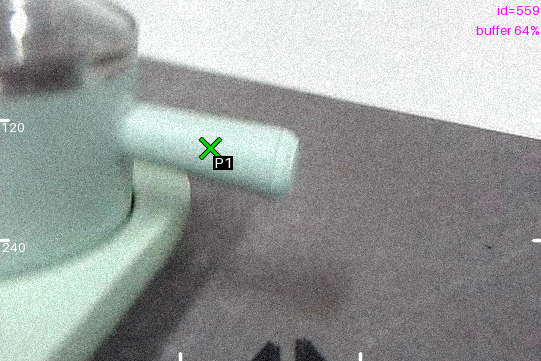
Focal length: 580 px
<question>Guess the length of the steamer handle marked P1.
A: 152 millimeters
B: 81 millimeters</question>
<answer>B: 81 millimeters</answer>
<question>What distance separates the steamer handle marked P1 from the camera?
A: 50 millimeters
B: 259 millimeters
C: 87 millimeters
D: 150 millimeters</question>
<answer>B: 259 millimeters</answer>
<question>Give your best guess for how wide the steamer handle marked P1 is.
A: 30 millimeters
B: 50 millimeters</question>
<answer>A: 30 millimeters</answer>
